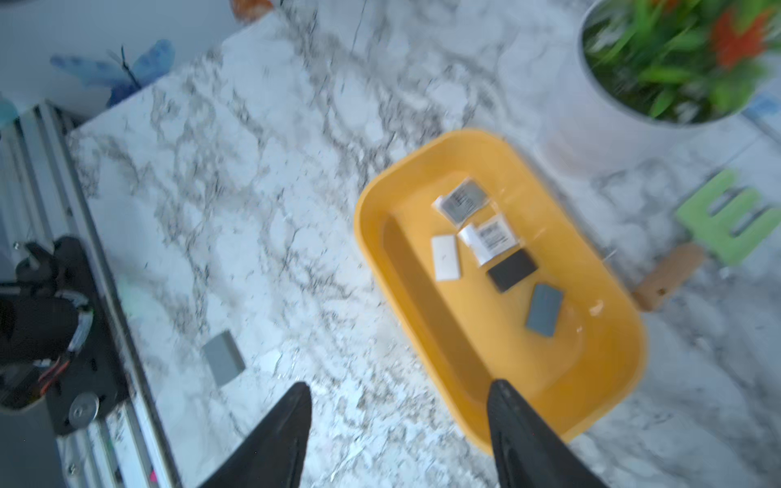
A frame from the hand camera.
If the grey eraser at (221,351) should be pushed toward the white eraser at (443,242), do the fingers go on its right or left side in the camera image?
left

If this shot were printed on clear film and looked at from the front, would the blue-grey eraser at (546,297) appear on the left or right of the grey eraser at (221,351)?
right

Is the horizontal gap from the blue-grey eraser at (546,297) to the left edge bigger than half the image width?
yes

